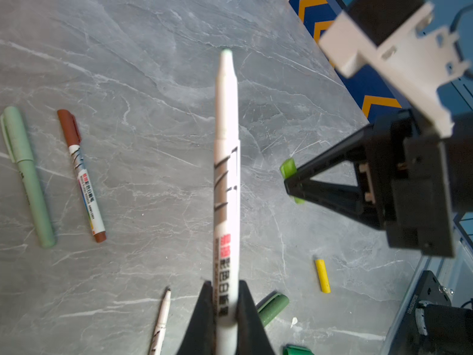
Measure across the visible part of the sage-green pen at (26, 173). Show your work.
Real size ≈ 13.7 cm
Opposite edges: (7, 107), (47, 247)
Size in the image = √((47 − 7)² + (247 − 107)²) = 146 px
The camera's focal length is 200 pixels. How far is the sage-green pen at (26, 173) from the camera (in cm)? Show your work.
Depth = focal length × real size ÷ size in the image = 200 × 13.7 ÷ 146 = 18.8 cm
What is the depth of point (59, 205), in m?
0.20
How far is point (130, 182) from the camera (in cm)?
23.4
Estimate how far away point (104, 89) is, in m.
0.26
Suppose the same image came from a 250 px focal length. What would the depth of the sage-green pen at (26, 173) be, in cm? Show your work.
Depth = focal length × real size ÷ size in the image = 250 × 13.7 ÷ 146 = 23.5 cm
